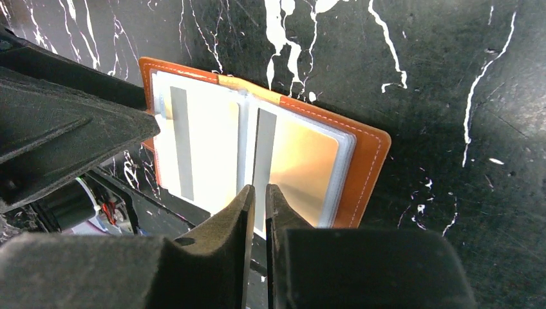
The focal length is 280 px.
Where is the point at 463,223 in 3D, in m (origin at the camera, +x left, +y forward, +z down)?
(-0.082, 0.119, 0.028)

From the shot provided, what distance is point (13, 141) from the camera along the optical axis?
0.128 m

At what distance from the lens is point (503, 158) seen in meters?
0.102

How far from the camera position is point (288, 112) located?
0.142 meters

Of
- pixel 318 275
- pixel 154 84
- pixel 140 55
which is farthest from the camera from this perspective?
pixel 140 55

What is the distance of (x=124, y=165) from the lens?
31.3 centimetres

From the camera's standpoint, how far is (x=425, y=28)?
0.330ft

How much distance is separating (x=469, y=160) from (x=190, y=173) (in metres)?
0.162

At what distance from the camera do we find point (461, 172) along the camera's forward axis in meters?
0.112

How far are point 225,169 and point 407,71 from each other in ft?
0.381

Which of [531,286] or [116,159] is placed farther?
[116,159]

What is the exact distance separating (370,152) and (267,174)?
0.200 feet

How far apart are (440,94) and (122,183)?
34.8 cm

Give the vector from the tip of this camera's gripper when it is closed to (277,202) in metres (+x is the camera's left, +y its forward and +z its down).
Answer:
(-0.009, -0.038, 0.000)

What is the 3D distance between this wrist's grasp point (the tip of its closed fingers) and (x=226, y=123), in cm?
4.5

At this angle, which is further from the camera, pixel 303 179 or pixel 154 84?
pixel 154 84

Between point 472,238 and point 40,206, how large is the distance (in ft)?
1.433

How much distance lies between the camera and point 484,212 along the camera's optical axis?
0.113 meters

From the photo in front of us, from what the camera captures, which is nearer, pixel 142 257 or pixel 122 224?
pixel 142 257

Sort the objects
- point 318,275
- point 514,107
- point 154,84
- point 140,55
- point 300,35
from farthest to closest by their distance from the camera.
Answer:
point 140,55 → point 154,84 → point 300,35 → point 514,107 → point 318,275

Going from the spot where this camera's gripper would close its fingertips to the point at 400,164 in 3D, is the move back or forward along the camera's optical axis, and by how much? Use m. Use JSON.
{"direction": "back", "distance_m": 0.023}

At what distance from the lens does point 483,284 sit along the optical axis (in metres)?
0.125

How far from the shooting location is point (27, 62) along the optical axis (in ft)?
0.518

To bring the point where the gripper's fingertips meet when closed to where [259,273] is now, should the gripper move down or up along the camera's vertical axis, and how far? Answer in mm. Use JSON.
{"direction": "down", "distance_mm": 82}

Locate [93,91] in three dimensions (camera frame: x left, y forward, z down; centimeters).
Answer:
(11.6, 17.9, -4.2)

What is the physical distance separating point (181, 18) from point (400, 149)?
147 mm

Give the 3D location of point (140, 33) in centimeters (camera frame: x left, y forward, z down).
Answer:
(9.7, 20.1, -9.0)
